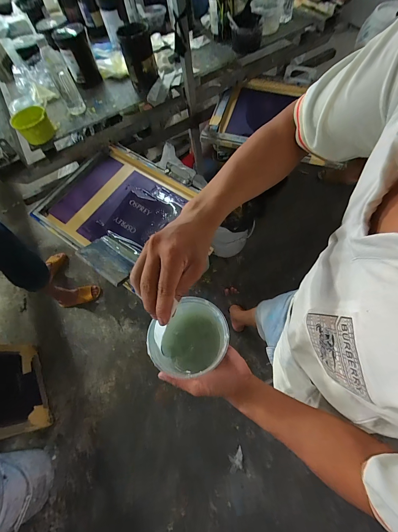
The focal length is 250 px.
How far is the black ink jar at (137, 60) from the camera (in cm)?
81.1
